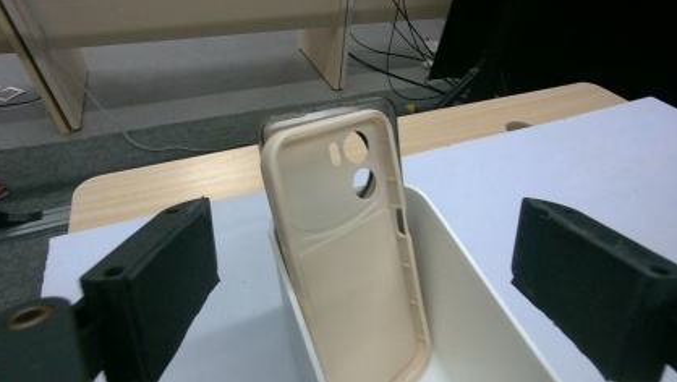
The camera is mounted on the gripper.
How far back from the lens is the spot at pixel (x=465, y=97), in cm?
153.8 centimetres

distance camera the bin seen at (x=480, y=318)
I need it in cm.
17.9 centimetres

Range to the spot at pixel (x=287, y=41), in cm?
226.7 centimetres

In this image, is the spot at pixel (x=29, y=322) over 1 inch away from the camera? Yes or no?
Yes

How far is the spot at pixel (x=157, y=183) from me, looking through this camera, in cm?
36.6 centimetres

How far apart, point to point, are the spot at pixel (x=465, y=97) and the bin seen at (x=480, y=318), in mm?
1518 millimetres

